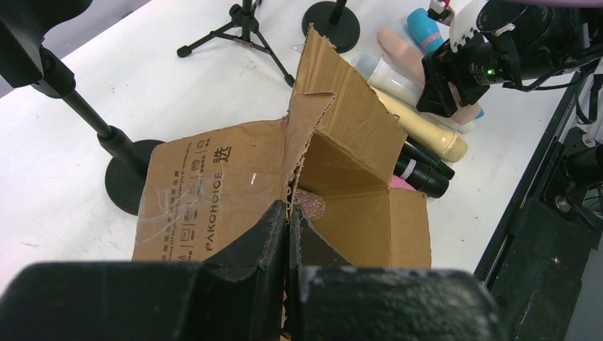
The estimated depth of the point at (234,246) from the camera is 3.5 inches.
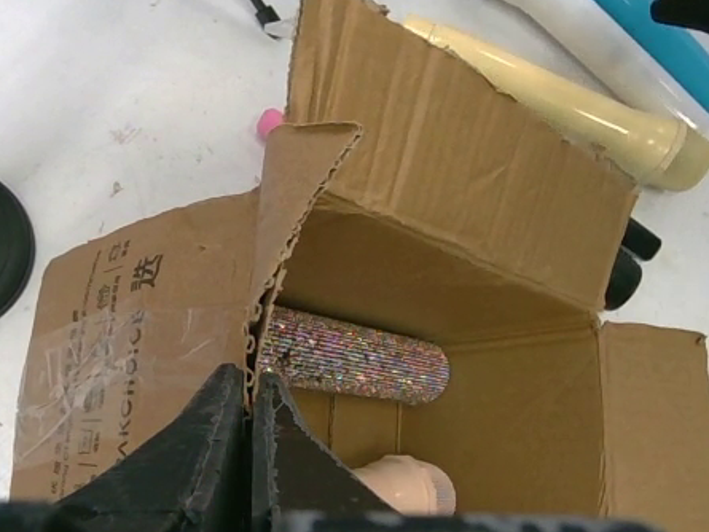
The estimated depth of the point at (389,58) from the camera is 8.8 inches.
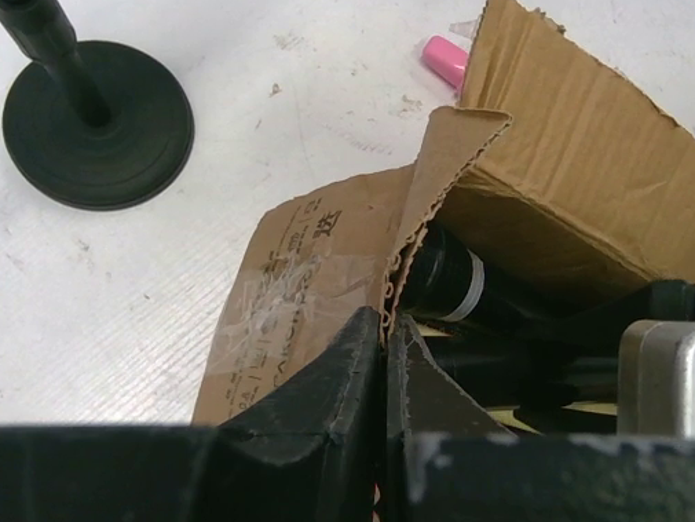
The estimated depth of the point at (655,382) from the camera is 4.9 inches.
